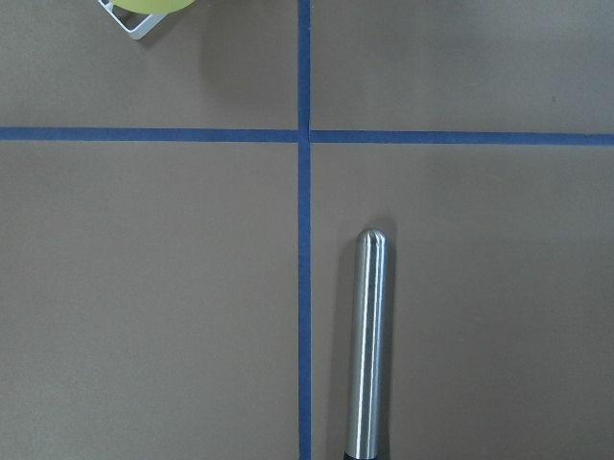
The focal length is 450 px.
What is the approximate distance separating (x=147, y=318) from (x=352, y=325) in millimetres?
160

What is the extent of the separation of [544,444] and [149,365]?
327mm

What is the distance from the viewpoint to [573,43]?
36.2 cm

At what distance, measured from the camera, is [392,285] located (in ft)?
1.166

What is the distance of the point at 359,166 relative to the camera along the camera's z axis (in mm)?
353

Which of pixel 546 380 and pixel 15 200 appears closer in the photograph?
pixel 15 200

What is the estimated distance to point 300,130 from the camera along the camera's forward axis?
1.145 ft

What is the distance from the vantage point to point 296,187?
1.147ft

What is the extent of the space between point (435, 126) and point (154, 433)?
327 mm

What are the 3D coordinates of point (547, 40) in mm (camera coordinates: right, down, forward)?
(195, -156, 361)

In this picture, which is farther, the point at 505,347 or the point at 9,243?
the point at 505,347

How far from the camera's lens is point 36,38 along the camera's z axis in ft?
1.095

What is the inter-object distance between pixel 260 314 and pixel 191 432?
10.6cm

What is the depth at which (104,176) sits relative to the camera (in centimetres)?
33.9

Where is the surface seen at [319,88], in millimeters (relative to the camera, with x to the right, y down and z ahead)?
(10, -113, 349)

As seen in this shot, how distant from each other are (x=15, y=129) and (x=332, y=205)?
24.6cm

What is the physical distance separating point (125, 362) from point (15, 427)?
0.316 ft

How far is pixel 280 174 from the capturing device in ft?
1.144

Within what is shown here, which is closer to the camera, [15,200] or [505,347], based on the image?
[15,200]

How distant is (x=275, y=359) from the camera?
351 mm

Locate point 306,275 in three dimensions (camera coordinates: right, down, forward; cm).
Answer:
(-0.1, 3.4, 35.2)
